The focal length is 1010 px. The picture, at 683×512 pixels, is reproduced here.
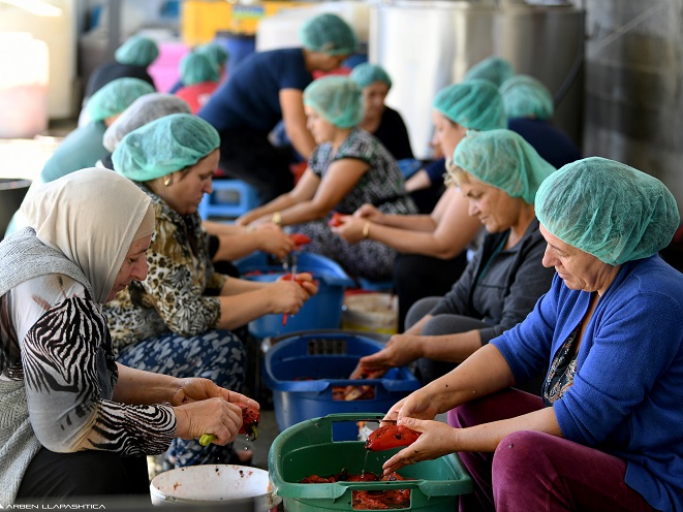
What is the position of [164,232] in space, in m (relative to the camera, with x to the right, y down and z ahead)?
(-0.57, -0.07, 3.25)

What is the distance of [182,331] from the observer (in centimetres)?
330

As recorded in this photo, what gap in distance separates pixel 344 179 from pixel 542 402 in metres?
2.40

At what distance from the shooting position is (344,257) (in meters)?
5.04

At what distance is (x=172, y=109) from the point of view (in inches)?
159

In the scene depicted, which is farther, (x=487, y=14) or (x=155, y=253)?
(x=487, y=14)

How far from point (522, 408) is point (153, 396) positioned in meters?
1.01

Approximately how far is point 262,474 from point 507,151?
4.56 ft

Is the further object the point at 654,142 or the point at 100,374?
the point at 654,142

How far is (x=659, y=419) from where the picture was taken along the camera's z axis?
7.47ft

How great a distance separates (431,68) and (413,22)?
37cm

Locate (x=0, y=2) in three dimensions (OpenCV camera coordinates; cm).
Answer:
(-374, -278, 1114)

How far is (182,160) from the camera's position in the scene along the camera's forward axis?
3352mm

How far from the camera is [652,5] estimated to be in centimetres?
696

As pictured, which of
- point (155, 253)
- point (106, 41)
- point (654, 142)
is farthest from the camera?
point (106, 41)

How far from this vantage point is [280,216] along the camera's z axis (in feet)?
16.3

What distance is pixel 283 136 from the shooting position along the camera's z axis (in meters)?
7.67

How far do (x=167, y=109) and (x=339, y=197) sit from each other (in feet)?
3.88

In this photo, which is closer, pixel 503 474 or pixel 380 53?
pixel 503 474

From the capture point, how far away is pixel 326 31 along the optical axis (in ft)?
20.8

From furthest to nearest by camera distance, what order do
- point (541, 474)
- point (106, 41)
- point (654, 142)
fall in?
point (106, 41), point (654, 142), point (541, 474)

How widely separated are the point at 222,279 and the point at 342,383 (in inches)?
30.5

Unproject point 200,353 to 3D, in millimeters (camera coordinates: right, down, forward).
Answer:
(-458, 319, 3302)
